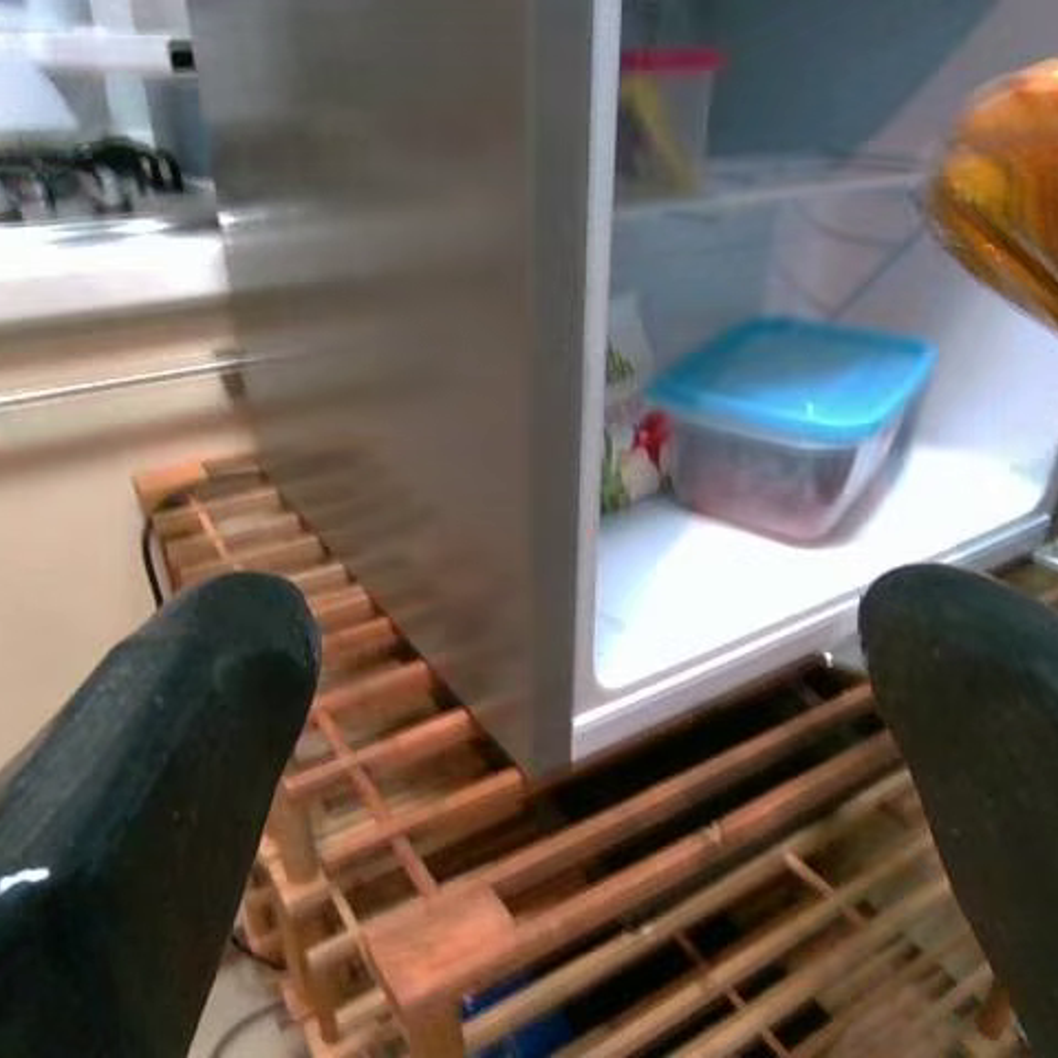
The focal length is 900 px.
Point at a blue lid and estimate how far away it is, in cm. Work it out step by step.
Position in the image: (856, 384)
Edge pixels: (680, 362), (911, 397)
Size in pixels = sqrt((911 - 680)^2 + (397 - 362)^2) = 234 px
True size: about 13.1 cm
Distance = focal length * true size / size in pixels = 900 * 13.1 / 234 = 50.4 cm
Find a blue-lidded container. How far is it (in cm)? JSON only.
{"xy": [787, 408], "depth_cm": 48.3}
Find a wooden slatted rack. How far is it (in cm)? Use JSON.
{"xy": [620, 891], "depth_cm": 35.5}
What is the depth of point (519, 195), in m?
0.28
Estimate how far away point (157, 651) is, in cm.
7.4
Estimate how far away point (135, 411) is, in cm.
64.9
